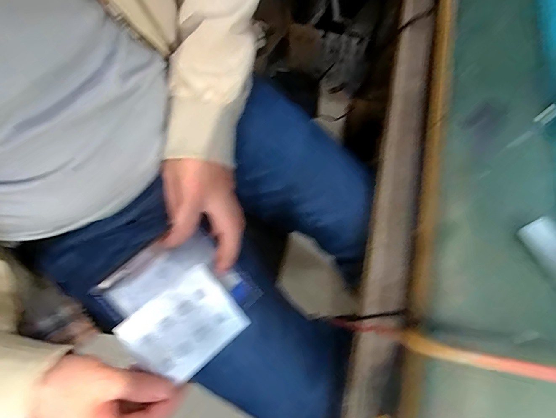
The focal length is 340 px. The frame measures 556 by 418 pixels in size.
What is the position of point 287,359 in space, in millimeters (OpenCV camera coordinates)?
(11, 176, 396)

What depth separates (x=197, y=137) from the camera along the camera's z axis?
34.7 centimetres

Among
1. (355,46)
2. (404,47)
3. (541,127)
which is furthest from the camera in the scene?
(355,46)

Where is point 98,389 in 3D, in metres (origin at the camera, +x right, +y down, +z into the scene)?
(-0.148, 0.148, 0.276)

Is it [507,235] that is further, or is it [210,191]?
[210,191]

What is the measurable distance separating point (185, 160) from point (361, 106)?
0.679 m

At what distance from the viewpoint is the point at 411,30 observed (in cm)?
40.6

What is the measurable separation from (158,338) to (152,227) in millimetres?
130

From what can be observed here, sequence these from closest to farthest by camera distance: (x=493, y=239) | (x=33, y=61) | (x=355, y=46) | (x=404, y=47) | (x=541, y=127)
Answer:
(x=493, y=239)
(x=541, y=127)
(x=33, y=61)
(x=404, y=47)
(x=355, y=46)

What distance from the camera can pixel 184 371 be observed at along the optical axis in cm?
32.2

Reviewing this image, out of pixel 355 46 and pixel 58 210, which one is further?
pixel 355 46

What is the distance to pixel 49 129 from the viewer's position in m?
0.272

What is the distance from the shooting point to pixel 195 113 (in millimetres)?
346

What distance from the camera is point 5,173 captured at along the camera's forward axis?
0.888 feet

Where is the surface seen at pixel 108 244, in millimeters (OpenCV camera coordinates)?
(-194, 41, 386)

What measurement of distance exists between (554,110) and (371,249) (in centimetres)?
18.6

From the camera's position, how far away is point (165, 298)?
35.1 cm

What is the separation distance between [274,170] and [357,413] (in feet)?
0.947

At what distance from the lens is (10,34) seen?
0.224 m

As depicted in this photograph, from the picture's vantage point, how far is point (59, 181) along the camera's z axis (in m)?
0.299

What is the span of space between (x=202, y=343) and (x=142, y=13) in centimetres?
30.3

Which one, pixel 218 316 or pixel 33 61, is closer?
pixel 33 61

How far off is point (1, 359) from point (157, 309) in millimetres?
125
